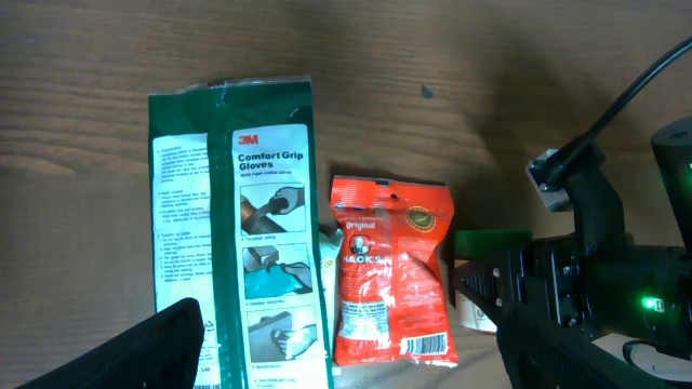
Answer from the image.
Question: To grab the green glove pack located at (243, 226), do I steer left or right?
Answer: Left.

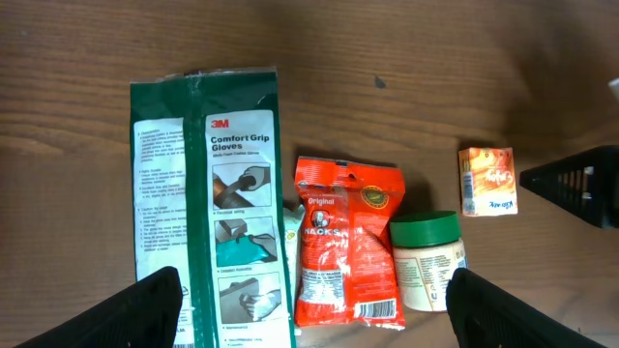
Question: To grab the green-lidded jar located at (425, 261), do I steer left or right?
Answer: Right.

